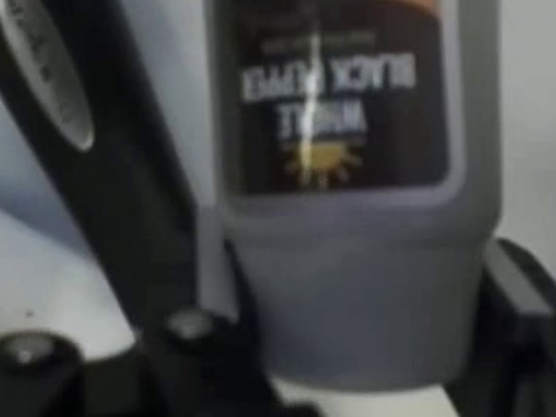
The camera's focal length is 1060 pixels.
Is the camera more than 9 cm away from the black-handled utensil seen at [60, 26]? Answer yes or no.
yes
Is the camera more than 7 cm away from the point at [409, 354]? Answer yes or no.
yes
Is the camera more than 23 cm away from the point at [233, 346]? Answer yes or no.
no
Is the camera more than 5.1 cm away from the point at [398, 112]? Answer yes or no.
yes
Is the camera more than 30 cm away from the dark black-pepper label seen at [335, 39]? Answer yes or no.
no
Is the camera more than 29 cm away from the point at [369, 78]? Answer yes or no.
no
